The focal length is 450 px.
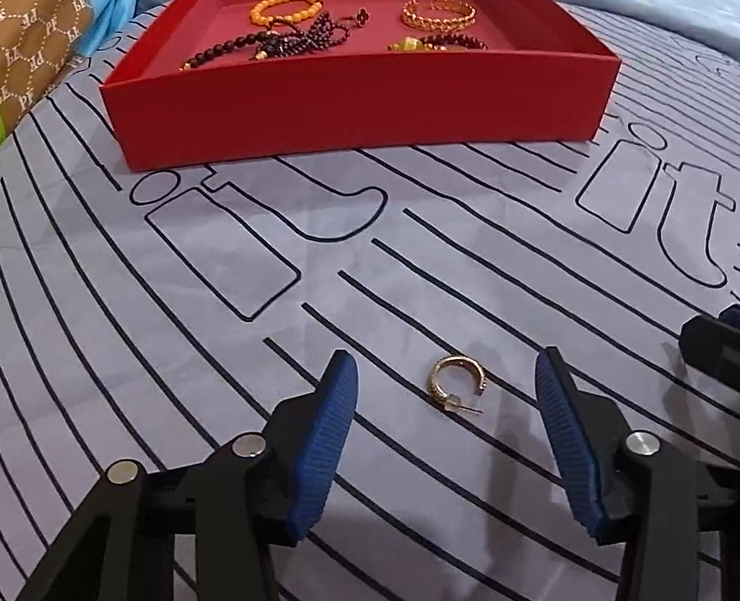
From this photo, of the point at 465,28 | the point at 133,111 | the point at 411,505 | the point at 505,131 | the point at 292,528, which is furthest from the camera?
the point at 465,28

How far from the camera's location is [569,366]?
13.6 cm

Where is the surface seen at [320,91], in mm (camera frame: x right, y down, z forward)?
(-22, -83, 167)

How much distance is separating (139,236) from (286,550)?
13.1 centimetres

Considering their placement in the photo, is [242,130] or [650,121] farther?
[650,121]

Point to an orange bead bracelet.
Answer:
(288, 5)

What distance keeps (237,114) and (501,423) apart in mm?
155

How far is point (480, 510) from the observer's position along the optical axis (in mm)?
114

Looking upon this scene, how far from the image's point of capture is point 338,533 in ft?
0.367

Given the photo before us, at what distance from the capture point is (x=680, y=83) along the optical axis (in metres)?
0.251

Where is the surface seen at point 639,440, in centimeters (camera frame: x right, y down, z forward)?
(4.9, 2.8, 7.1)

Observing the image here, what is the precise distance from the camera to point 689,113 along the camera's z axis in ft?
0.739

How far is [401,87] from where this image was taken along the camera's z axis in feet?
0.554

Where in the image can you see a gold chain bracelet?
(438, 12)

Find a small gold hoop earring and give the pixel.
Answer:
[457, 386]

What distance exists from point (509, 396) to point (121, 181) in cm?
19.1

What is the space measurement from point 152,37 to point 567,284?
23.9 centimetres

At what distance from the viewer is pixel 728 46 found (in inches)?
12.40

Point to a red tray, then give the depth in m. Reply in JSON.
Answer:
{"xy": [355, 122], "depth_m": 0.182}

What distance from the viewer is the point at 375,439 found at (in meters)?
0.127

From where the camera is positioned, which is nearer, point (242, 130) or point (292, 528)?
point (292, 528)
